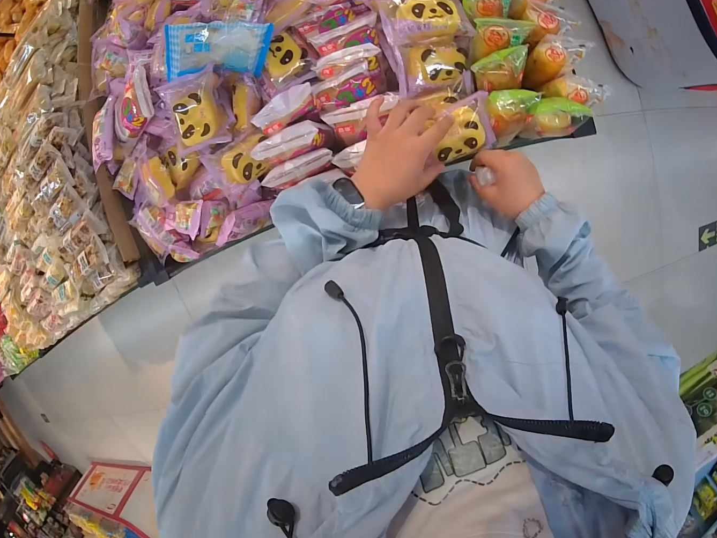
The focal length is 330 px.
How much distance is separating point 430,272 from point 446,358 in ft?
0.21

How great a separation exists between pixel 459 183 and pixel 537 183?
177 mm

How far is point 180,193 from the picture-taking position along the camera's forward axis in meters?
0.52

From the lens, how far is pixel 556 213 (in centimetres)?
32.5

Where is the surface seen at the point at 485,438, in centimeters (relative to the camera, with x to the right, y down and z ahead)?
(6.7, 9.3, 15.4)

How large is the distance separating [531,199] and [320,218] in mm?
241

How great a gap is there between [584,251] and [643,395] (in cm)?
20.7

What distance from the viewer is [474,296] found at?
208mm

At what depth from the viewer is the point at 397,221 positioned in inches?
15.39

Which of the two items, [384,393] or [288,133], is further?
[288,133]

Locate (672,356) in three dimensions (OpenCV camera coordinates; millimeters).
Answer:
(310, 83, 208)

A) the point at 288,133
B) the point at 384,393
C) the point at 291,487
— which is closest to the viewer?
the point at 291,487

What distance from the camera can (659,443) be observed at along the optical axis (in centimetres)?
12.1

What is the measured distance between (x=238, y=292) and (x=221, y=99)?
0.32 meters

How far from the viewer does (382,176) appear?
0.34 m

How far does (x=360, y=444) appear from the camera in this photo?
154 mm

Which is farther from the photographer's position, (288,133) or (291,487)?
(288,133)

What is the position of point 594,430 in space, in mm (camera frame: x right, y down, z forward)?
(100, 69, 102)

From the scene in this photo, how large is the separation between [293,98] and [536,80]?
350 mm

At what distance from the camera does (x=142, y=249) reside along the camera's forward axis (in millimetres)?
538

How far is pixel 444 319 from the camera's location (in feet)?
0.68

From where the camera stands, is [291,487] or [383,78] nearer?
[291,487]

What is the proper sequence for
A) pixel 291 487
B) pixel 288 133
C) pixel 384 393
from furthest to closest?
pixel 288 133 → pixel 384 393 → pixel 291 487
